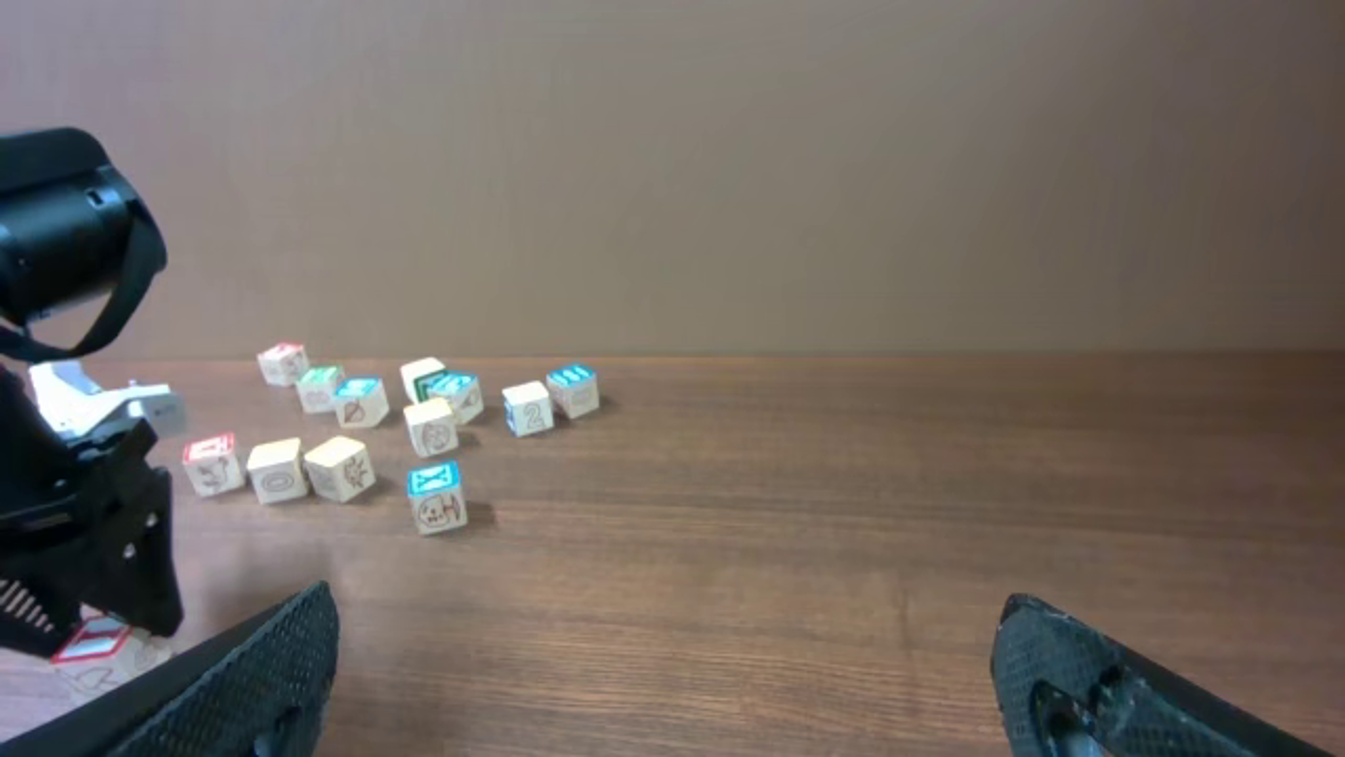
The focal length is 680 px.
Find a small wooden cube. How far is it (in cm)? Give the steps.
Pixel: (274, 461)
Endpoints: (271, 442), (282, 500)
Apparent size = √((282 − 271)² + (500 − 442)²) = 59 px
True size ≈ 4.0 cm
Distance = focal length × true size / apparent size = 680 × 4.0 / 59 = 46.1 cm
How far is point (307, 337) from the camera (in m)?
0.693
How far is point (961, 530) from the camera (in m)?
0.392
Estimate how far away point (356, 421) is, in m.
0.550
